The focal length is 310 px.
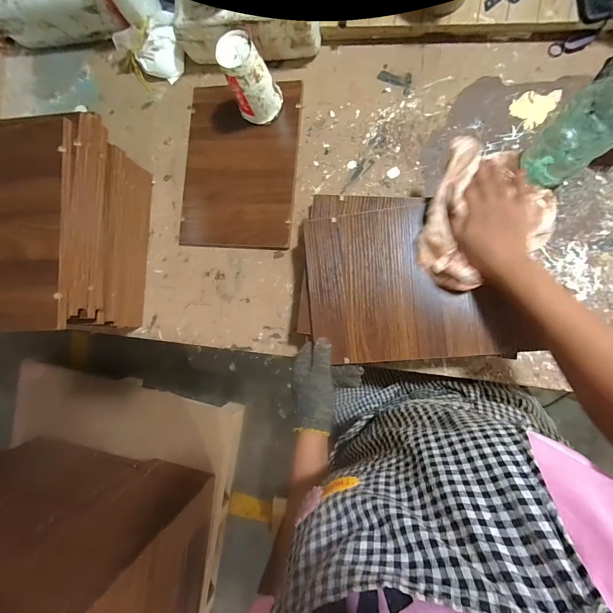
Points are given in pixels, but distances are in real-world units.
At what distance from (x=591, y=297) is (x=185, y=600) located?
1.817 m

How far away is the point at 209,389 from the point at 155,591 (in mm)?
754

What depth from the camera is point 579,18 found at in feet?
1.607

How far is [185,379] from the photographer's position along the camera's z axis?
152.0 centimetres

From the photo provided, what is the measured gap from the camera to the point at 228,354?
1.496 meters

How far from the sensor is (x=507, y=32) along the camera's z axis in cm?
53.2

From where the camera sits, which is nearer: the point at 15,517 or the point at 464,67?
the point at 464,67

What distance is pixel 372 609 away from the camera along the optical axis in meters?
0.192

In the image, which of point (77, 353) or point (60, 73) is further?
point (77, 353)

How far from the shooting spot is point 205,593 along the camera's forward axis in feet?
4.801

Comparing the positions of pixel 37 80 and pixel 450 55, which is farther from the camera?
pixel 37 80

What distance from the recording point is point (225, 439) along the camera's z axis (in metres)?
1.417

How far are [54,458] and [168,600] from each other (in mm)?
722

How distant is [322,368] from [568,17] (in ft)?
2.238

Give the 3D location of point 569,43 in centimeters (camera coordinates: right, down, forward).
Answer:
(44.5, -44.5, 52.0)

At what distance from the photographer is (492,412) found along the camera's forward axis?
411mm

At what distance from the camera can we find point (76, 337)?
62.62 inches

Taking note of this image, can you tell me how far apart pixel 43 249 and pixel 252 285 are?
1.084 feet

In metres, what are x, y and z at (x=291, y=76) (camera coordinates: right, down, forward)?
(-0.029, -0.447, 0.598)

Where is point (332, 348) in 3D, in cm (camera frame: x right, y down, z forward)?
(4.1, 6.5, 47.9)

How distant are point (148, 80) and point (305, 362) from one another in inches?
27.26

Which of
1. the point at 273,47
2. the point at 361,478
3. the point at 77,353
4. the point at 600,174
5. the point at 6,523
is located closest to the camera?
the point at 361,478

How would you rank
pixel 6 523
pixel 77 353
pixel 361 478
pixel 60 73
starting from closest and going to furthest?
pixel 361 478
pixel 60 73
pixel 6 523
pixel 77 353
